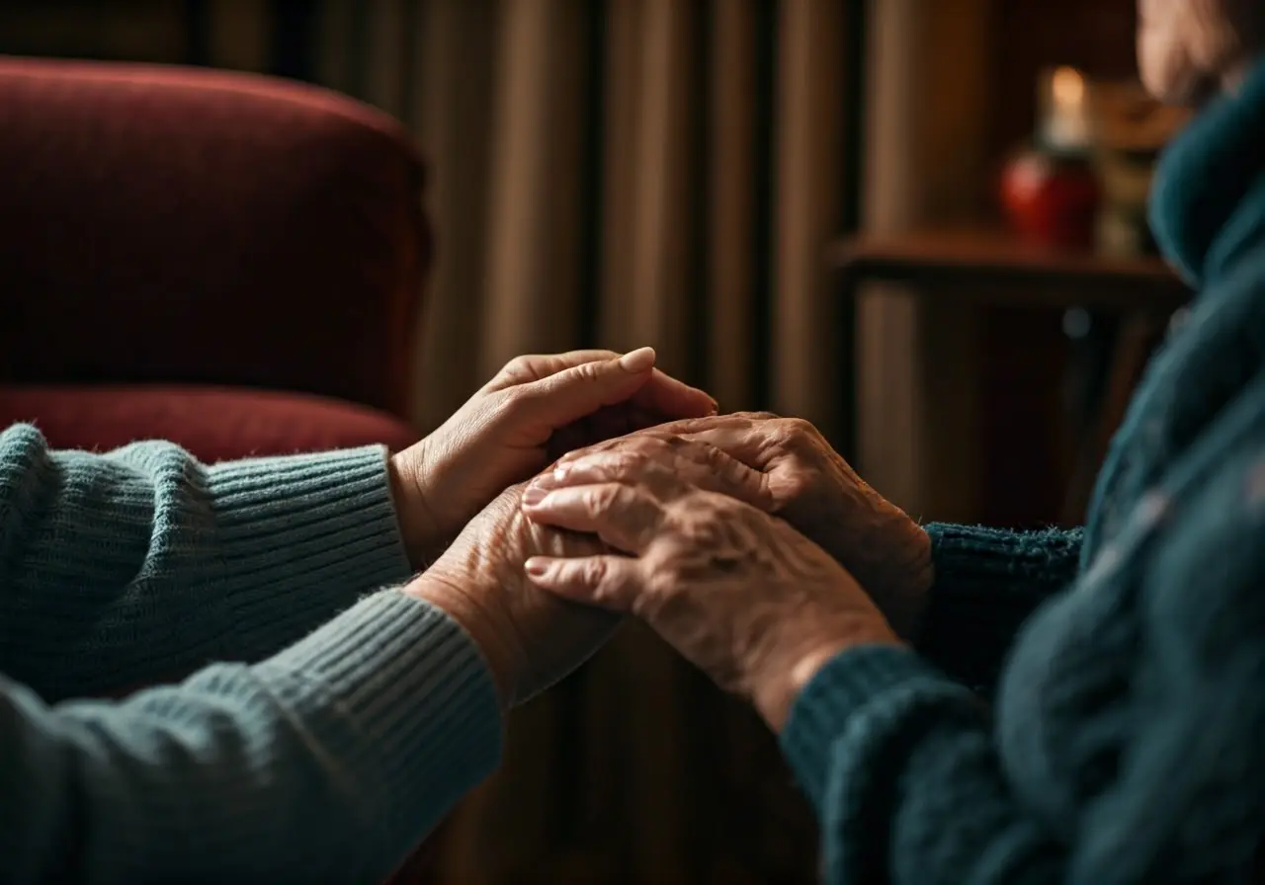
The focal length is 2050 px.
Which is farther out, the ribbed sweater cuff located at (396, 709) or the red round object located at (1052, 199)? I'd go with the red round object.
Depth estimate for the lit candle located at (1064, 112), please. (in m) The lit candle located at (1064, 112) sits about 1.755 meters away.
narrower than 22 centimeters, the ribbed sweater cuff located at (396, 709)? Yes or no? Yes
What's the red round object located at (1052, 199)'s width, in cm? About 9.3 centimeters across.
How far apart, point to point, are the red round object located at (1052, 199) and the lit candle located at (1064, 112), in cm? The distance is about 9.5 centimeters.
